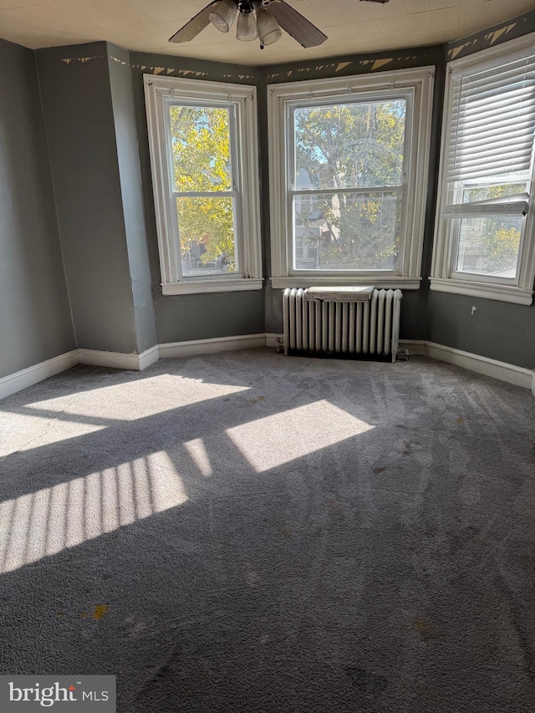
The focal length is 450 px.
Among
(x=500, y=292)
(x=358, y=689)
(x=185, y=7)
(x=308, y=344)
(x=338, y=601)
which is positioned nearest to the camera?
(x=358, y=689)

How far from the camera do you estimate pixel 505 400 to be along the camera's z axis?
3.30m

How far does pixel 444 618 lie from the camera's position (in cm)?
155

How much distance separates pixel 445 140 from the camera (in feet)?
12.4

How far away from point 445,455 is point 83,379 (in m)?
2.98

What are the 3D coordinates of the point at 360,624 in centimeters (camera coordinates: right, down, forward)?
(31, 91, 153)

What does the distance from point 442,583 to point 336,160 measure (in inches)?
142

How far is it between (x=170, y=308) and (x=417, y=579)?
3356mm

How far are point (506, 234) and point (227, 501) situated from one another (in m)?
2.98

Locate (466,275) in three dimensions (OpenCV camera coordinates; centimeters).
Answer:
(171, -70, 389)

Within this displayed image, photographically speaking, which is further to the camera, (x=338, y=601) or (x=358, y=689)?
(x=338, y=601)

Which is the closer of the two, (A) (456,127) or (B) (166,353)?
(A) (456,127)

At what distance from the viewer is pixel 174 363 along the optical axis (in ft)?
14.3

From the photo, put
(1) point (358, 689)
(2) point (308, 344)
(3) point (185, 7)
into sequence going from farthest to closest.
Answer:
(2) point (308, 344) > (3) point (185, 7) > (1) point (358, 689)

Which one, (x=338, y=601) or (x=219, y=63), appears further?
(x=219, y=63)

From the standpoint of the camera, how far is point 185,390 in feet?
12.0

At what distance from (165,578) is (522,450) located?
6.80ft

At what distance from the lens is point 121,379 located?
3.94 metres

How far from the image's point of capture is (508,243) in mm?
3559

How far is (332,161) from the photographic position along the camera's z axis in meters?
4.16

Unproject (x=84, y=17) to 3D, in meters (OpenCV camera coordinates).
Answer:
(-1.22, -2.26, 3.01)

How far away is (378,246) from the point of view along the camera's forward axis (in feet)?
14.0

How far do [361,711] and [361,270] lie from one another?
366cm
